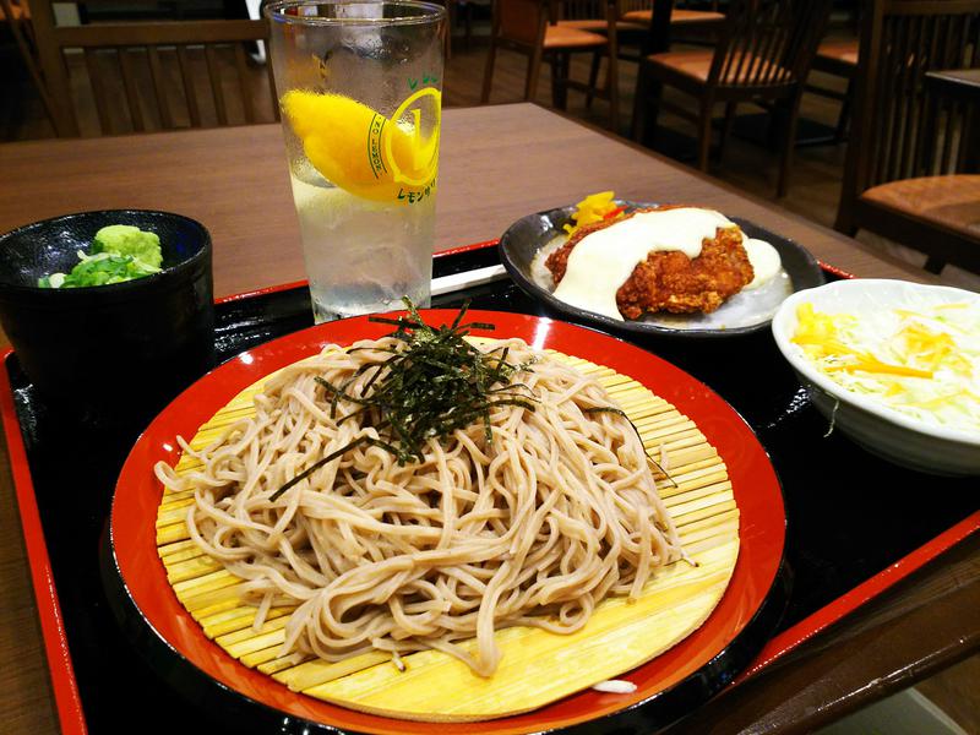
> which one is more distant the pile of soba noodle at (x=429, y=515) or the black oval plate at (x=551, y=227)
the black oval plate
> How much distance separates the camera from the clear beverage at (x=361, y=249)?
431 mm
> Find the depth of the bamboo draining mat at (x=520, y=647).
294 mm
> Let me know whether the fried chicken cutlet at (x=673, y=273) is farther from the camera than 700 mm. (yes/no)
no
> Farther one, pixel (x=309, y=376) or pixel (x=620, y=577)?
pixel (x=309, y=376)
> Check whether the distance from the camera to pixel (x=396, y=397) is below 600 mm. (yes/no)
yes
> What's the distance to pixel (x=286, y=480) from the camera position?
332 mm
